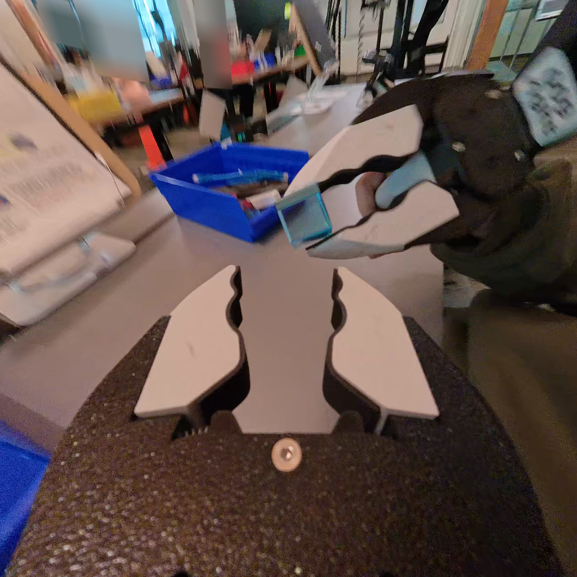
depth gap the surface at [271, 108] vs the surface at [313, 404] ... 3614 millimetres
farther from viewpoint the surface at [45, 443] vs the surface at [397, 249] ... the surface at [45, 443]
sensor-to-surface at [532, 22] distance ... 4148 millimetres
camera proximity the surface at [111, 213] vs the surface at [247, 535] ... the surface at [247, 535]
